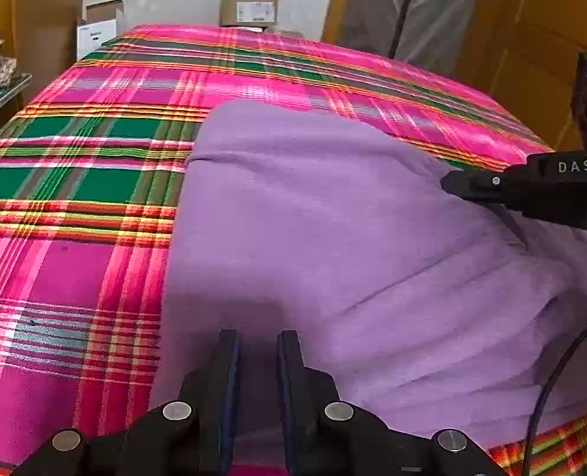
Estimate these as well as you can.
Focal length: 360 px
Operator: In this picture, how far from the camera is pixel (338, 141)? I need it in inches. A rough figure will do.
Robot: 8 in.
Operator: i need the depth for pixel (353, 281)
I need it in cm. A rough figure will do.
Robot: 16 cm.
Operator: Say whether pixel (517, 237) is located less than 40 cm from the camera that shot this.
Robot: Yes.
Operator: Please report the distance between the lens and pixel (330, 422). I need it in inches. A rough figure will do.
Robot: 3 in.
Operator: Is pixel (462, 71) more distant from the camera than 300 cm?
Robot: No.
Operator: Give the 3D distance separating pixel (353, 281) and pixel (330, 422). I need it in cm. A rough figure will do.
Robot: 9 cm.
